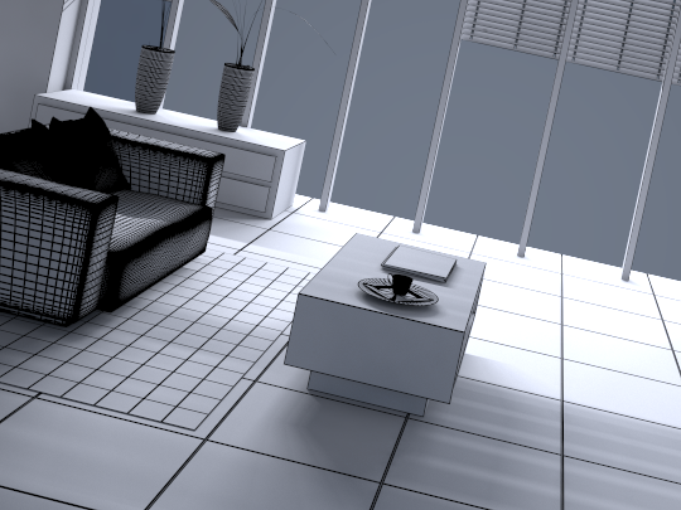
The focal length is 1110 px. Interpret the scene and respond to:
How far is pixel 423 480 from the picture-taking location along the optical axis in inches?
155

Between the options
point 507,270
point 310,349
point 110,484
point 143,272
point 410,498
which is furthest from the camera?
point 507,270

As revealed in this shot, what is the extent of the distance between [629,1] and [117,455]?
15.9ft

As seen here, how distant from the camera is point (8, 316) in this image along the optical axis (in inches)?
185

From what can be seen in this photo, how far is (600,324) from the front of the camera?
6233 mm

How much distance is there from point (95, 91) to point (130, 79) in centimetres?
102

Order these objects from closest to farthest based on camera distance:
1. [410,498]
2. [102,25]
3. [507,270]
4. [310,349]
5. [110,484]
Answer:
[110,484] < [410,498] < [310,349] < [507,270] < [102,25]

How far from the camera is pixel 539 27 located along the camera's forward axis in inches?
287

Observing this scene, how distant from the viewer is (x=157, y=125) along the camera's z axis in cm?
720

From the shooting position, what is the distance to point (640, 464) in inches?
173

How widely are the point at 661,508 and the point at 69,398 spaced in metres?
2.08

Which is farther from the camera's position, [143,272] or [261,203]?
[261,203]

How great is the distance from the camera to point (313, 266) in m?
6.30

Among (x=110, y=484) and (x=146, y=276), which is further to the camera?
(x=146, y=276)

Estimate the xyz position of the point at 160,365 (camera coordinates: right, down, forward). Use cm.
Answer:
(-67, 40, 449)

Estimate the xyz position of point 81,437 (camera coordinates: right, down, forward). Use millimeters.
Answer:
(-809, 558, 3805)

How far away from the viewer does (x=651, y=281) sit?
7.52 metres

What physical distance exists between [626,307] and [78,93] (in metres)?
3.89

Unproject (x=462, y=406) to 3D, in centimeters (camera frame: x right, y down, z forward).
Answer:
(50, 60, 465)

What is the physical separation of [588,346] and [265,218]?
235 centimetres

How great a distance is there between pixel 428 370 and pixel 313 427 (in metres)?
0.47

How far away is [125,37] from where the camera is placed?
1895 centimetres

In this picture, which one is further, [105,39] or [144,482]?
[105,39]
